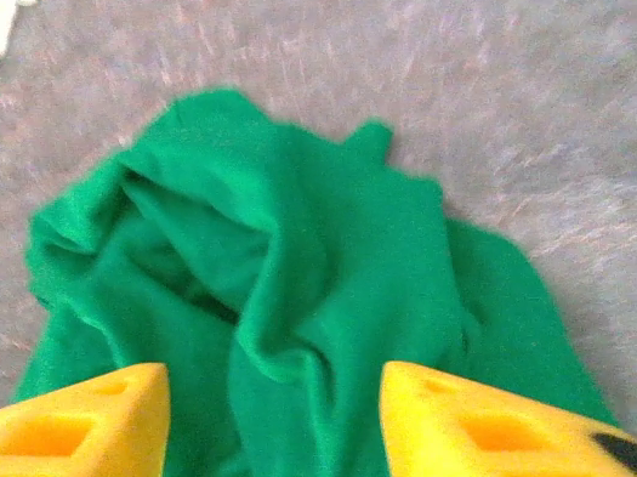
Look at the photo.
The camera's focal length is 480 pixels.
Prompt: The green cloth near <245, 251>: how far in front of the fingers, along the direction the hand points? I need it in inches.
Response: 3.4 inches.

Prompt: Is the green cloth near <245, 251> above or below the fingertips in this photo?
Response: Above.

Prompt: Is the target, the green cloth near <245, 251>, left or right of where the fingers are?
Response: Left.

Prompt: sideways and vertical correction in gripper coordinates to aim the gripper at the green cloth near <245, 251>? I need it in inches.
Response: Left by 0.4 inches, down by 0.9 inches.

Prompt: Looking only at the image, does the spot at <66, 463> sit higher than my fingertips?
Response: No.

